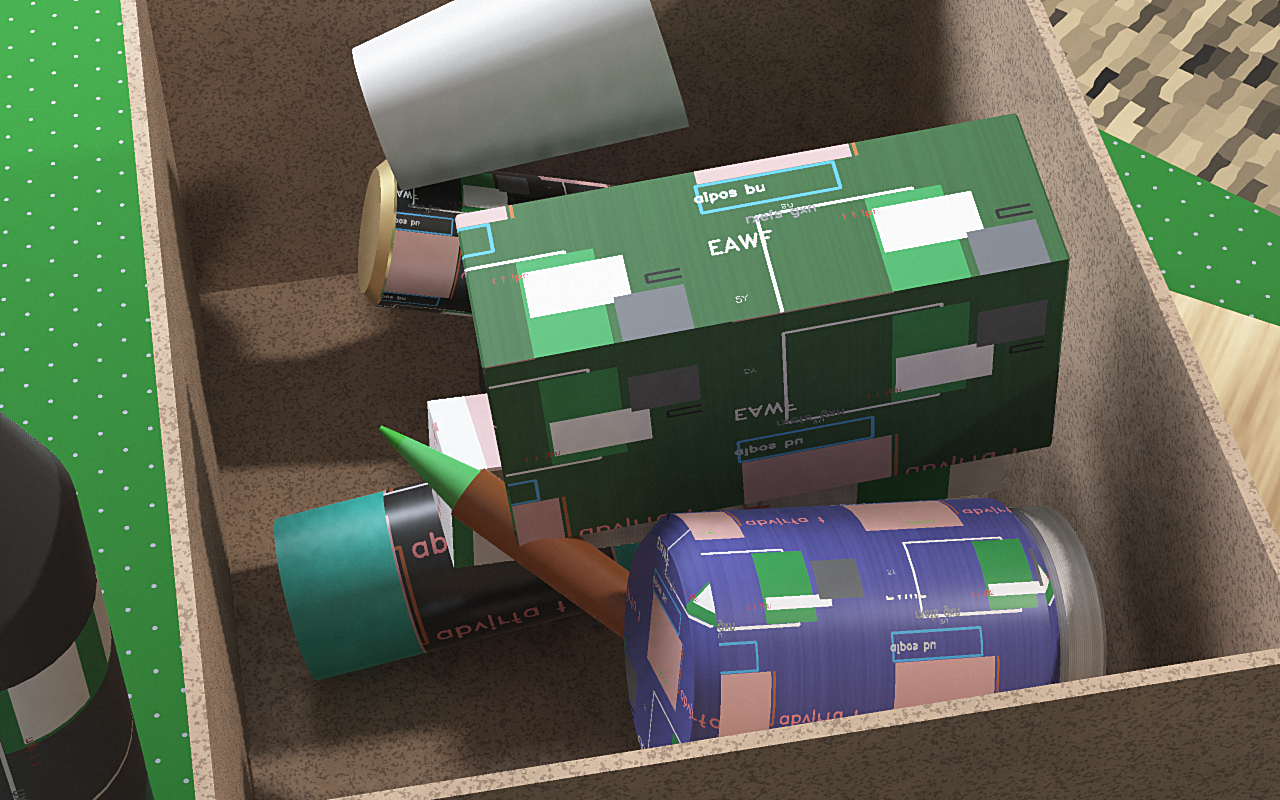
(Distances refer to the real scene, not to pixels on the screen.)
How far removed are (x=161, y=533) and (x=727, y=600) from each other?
0.339 meters

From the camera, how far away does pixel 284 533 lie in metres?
0.919

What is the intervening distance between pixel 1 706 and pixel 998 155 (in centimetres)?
33.9

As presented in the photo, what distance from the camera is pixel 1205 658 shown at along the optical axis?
78.0 cm

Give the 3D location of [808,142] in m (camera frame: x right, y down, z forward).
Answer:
(0.069, -0.106, 1.075)

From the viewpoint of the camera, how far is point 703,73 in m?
1.035

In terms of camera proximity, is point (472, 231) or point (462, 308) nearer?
point (472, 231)

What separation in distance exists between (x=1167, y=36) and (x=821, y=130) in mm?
1147

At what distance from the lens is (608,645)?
96.0 centimetres

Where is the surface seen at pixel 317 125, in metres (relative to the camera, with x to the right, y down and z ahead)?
(-0.126, -0.107, 1.017)

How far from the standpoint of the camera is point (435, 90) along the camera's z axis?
870 millimetres

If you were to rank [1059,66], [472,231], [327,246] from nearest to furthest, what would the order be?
[472,231] < [1059,66] < [327,246]

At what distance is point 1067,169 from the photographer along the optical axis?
0.847 metres

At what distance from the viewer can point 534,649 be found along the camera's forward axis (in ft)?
3.146

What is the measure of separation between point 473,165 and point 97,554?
228 millimetres

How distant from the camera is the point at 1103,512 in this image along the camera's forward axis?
861 millimetres
